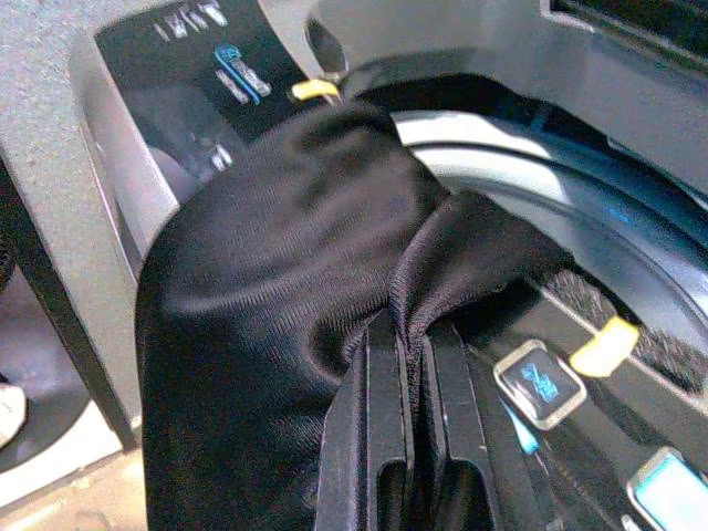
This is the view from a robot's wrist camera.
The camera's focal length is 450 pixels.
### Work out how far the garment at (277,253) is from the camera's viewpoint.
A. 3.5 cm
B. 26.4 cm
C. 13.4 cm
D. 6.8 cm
C. 13.4 cm

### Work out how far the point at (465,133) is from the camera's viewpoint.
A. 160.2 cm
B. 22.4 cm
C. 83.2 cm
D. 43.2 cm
D. 43.2 cm

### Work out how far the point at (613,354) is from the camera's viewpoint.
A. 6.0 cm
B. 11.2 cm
B. 11.2 cm

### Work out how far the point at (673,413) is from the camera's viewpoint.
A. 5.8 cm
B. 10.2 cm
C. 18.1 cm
B. 10.2 cm

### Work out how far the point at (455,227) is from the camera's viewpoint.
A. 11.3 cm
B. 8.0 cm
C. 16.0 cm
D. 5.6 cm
A. 11.3 cm

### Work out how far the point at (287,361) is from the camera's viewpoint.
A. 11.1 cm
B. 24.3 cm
A. 11.1 cm

